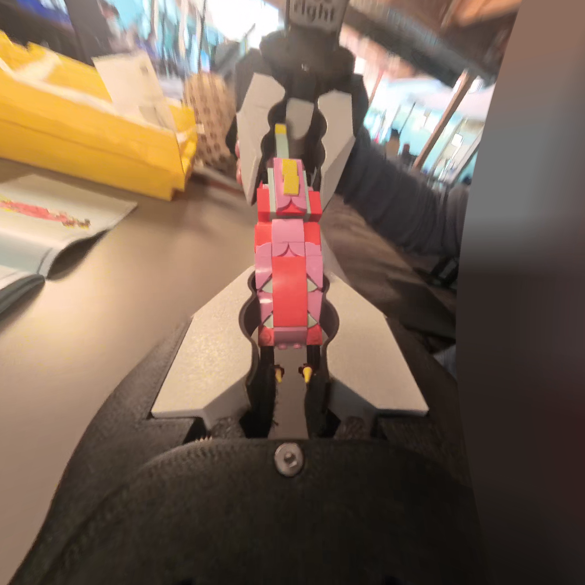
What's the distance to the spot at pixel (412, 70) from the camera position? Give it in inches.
193.1 in.
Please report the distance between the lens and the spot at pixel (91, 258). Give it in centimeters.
24.3 cm.
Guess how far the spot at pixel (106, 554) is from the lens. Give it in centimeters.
3.9 cm.
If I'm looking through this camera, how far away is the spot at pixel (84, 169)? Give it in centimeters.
34.9 cm.
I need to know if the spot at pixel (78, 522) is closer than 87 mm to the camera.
Yes.
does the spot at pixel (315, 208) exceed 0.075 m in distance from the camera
Yes.
